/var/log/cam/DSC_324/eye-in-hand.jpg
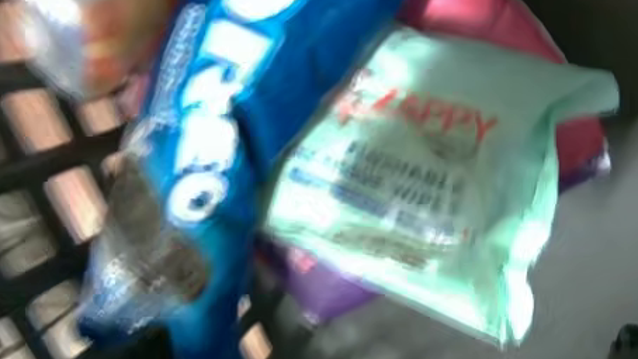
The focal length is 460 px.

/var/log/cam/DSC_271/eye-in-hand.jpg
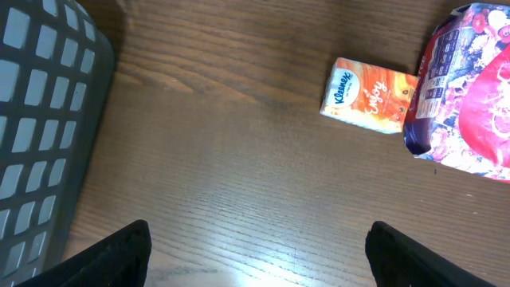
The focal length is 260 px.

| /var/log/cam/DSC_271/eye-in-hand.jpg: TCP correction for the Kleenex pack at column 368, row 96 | 0.100m to the right, 0.009m up |
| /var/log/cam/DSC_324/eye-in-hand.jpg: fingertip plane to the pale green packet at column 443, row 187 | 0.029m |
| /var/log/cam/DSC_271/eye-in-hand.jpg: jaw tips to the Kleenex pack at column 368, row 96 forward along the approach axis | 0.155m |
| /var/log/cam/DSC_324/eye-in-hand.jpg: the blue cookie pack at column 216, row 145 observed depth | 0.108m |
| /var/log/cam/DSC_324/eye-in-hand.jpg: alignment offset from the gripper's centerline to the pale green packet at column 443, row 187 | 0.014m to the right, 0.024m up |
